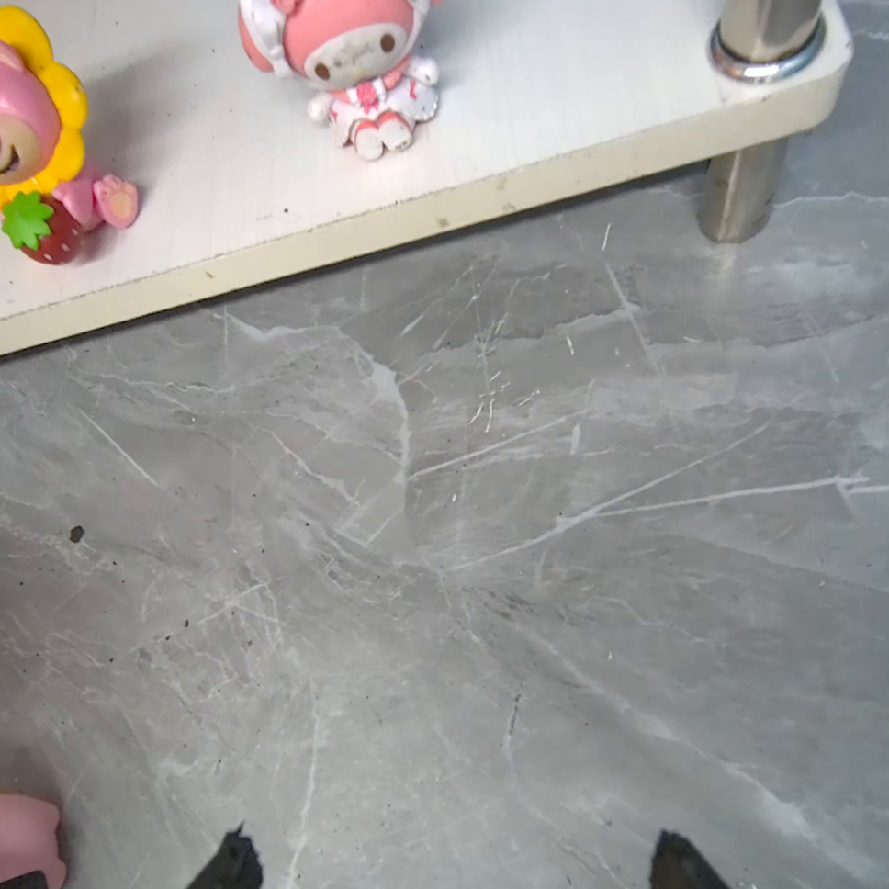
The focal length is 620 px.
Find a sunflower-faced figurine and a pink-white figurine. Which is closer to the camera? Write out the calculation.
Sunflower-faced figurine: pixel (6, 102), depth ≈ 18.6 cm
Pink-white figurine: pixel (337, 33), depth ≈ 16.4 cm
Compare the depths: 16.4 < 18.6
Closer to the camera: pink-white figurine
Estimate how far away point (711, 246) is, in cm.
23.7
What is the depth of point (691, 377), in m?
0.224
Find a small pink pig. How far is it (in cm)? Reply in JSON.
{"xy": [6, 840], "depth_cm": 21.4}
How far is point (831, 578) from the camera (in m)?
0.194
